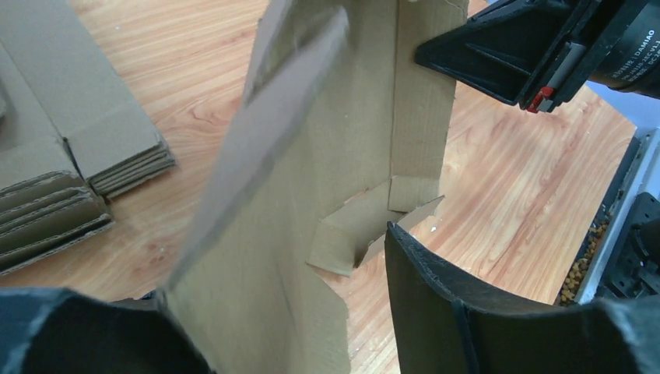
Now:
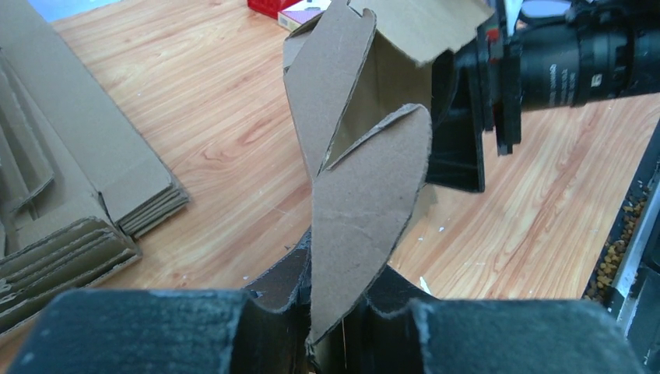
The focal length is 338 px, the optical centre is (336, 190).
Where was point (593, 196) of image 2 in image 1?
[568, 215]
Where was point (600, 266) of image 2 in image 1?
[566, 280]
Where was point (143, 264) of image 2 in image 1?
[114, 230]
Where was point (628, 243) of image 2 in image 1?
[590, 262]
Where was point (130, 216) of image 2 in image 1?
[105, 173]
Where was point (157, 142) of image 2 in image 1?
[138, 89]
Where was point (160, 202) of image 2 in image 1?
[143, 161]
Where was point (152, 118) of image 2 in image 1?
[133, 60]
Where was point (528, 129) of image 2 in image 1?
[520, 139]
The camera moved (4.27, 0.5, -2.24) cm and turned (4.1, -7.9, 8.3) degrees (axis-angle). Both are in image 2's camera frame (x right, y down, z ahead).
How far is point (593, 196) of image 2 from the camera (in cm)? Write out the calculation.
In image 1: (568, 215)
Lens distortion: small
With the camera's turn undone = (568, 215) rotated by (-4.1, 7.9, -8.3) degrees = (649, 202)
Shift in x = 649 − 593 = 56 px
Pixels from centre = 649 − 336 = 313 px
Depth = (focal length × move right − pixels from centre × move ahead) / shift = (338 × 4.27 − 313 × (-2.24)) / 56 = (1443.26 − (-701.12)) / 56 = 2144.38 / 56 = 38.3 cm
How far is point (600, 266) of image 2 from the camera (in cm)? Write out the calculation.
In image 1: (566, 280)
Lens distortion: small
With the camera's turn undone = (566, 280) rotated by (-4.1, 7.9, -8.3) degrees = (662, 276)
Shift in x = 662 − 600 = 62 px
Pixels from centre = 662 − 336 = 326 px
Depth = (focal length × move right − pixels from centre × move ahead) / shift = (338 × 4.27 − 326 × (-2.24)) / 62 = (1443.26 − (-730.24)) / 62 = 2173.5 / 62 = 35.1 cm
